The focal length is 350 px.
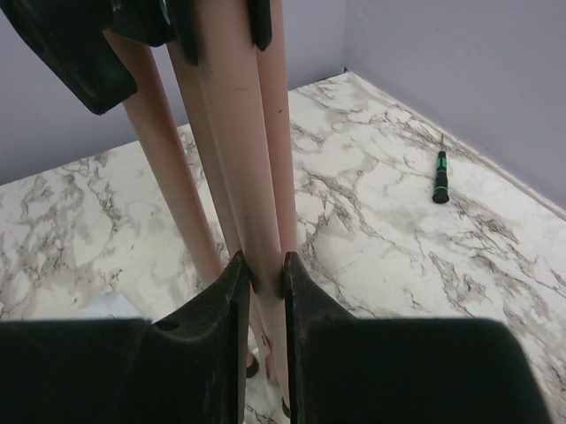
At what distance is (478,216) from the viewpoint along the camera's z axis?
41.6 centimetres

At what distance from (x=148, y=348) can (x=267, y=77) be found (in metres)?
0.090

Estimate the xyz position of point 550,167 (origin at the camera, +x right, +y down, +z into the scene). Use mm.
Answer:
(323, -58, 418)

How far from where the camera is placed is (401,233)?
0.407 metres

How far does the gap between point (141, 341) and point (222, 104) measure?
69 millimetres

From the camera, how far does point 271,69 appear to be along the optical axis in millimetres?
106

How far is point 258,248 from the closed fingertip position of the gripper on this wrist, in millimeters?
26

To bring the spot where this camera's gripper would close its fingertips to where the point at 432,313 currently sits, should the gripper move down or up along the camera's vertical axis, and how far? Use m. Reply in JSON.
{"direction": "down", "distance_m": 0.078}

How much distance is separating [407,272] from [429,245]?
48 mm

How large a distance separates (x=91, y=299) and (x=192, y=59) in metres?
0.370

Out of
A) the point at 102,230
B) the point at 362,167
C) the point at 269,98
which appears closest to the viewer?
the point at 269,98

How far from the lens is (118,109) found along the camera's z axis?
1.840ft

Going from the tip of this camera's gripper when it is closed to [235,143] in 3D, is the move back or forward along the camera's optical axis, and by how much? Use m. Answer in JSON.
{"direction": "back", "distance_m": 0.051}

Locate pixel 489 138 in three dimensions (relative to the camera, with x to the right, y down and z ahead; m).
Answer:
(0.284, -0.106, 0.478)

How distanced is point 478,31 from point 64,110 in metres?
0.595

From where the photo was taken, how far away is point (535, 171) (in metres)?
0.437

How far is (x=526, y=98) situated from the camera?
41.2 centimetres

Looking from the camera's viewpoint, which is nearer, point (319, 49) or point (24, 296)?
point (24, 296)

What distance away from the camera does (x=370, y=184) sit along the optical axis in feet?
1.523

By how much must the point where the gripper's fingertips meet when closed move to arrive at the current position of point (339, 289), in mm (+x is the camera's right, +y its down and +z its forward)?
(62, 59, 215)

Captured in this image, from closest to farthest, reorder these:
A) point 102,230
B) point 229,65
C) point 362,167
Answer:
point 229,65
point 102,230
point 362,167

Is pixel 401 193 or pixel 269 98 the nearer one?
pixel 269 98

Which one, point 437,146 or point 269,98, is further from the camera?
point 437,146

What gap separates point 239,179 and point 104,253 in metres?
0.375

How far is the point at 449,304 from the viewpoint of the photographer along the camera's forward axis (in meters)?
0.345

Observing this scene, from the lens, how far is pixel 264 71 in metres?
0.105

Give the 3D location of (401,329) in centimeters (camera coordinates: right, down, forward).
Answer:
(1.1, 1.1, 3.2)
